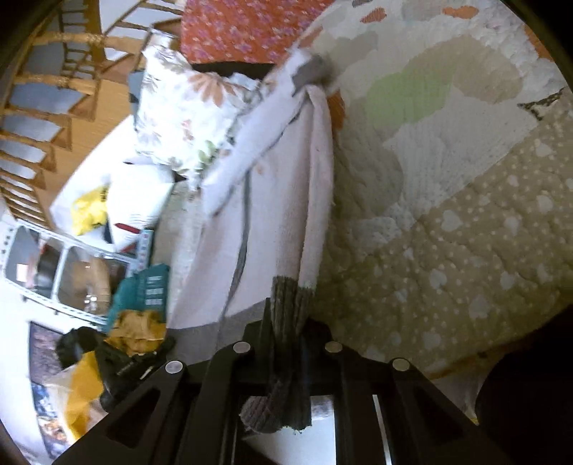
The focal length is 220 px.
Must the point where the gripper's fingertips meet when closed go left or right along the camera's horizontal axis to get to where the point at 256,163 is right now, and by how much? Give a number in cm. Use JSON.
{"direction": "left", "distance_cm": 4.5}

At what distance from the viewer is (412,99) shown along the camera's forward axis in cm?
14.2

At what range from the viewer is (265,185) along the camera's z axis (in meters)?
0.30

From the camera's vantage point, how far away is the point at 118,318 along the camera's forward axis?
0.69 meters

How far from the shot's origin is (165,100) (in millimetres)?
495

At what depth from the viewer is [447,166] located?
0.12 m

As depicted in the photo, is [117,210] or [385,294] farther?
[117,210]

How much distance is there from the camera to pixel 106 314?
32.64 inches

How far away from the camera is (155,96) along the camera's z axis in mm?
485

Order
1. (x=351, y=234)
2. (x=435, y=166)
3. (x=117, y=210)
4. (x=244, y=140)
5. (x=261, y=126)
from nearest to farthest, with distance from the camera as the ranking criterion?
(x=435, y=166) → (x=351, y=234) → (x=261, y=126) → (x=244, y=140) → (x=117, y=210)

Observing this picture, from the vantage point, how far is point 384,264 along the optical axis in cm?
14.4

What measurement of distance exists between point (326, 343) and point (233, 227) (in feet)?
0.97

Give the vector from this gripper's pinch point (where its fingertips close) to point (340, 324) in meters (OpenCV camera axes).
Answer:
(0.043, 0.025, 0.031)

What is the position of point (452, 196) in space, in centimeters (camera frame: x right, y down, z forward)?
(11.2, -3.3, 11.1)

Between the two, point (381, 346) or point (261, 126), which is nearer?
point (381, 346)

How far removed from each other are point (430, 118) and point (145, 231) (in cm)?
107.3

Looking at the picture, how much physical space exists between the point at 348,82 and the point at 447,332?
297 millimetres

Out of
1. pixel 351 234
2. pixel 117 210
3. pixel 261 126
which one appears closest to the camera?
pixel 351 234

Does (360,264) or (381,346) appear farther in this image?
(360,264)

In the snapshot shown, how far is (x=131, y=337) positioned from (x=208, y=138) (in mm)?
739

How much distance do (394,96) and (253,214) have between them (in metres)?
0.24

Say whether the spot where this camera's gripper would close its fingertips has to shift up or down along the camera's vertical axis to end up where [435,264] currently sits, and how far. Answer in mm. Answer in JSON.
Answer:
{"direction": "up", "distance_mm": 25}

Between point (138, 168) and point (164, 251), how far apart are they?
1.435ft

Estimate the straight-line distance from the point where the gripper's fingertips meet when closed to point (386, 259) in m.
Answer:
0.08

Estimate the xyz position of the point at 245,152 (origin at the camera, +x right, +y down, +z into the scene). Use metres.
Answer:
(-0.074, -0.186, 0.407)

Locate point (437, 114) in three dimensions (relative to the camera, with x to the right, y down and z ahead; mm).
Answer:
(125, -106, 121)

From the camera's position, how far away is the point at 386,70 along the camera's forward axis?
0.17 m
